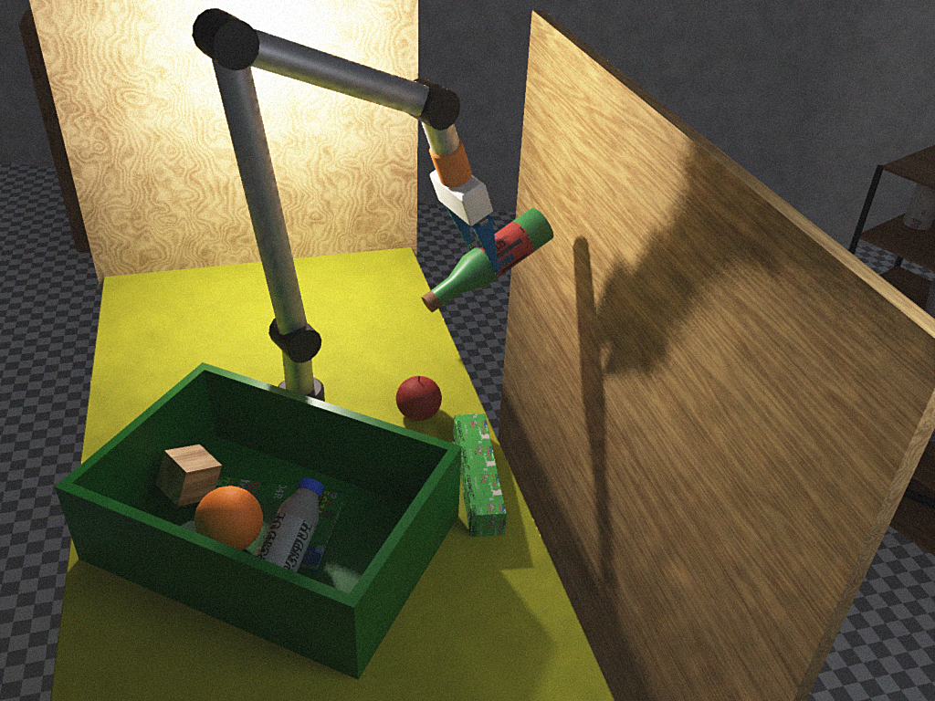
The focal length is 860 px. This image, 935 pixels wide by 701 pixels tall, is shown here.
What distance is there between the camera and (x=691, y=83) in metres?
3.292

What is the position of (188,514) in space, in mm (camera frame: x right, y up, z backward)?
(-352, -207, -1086)

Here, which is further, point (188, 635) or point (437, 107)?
point (437, 107)

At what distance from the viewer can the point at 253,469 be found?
1.155 meters

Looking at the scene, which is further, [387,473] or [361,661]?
[387,473]

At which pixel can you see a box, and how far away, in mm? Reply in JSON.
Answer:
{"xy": [479, 476], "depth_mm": 1110}

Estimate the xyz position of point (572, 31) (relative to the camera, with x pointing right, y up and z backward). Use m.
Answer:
(0.398, 1.203, -3.241)

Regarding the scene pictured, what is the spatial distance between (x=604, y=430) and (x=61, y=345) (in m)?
2.080

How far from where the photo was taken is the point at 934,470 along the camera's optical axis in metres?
2.200

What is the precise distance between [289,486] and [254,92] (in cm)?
49.1

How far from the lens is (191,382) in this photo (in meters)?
1.119

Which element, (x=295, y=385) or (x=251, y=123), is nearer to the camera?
(x=251, y=123)

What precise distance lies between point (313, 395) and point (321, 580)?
31.0cm

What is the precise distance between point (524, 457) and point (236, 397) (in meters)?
0.864

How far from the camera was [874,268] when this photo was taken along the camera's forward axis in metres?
3.424

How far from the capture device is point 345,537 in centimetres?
106.5

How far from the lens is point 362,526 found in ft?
3.547

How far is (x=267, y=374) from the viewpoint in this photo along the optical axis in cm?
132.9
